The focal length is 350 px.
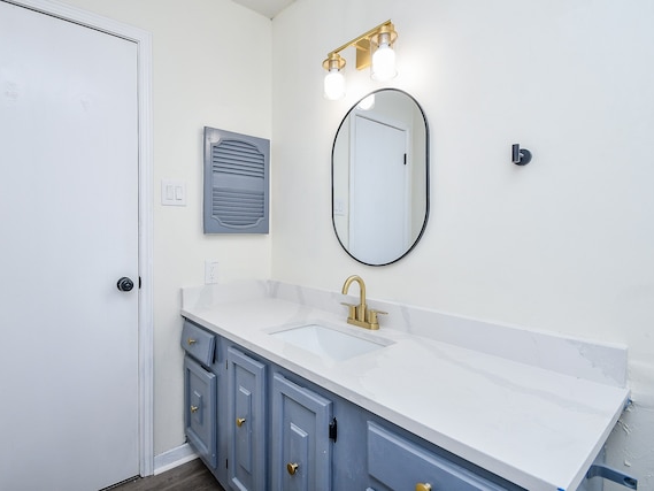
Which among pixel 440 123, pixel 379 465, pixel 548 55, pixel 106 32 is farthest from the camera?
pixel 106 32

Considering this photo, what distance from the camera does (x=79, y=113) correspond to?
4.84ft

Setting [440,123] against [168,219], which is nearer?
[440,123]

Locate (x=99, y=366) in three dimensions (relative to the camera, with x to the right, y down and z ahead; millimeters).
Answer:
(-1034, 548, 1561)

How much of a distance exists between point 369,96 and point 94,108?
1208 millimetres

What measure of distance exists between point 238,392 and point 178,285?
69cm

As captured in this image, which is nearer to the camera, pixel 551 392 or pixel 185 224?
pixel 551 392

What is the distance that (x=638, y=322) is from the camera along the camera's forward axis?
909 mm

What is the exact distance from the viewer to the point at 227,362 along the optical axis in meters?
1.44

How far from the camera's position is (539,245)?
42.1 inches

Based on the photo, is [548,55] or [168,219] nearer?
[548,55]

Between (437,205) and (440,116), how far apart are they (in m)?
0.33

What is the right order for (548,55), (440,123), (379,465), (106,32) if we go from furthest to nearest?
(106,32), (440,123), (548,55), (379,465)

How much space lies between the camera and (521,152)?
1.08 meters

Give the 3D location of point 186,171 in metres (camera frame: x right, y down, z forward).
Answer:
(-0.73, -0.38, 1.79)

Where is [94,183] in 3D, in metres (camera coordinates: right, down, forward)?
(-1.03, -0.27, 1.52)

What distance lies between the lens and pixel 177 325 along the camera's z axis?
1.79 metres

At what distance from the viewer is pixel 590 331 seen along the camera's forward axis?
38.7 inches

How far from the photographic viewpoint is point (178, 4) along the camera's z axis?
1.74 m

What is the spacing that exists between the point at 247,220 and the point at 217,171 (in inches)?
12.3

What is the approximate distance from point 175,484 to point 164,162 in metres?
1.55

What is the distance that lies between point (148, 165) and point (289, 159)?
728 mm

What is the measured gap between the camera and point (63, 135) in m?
1.44
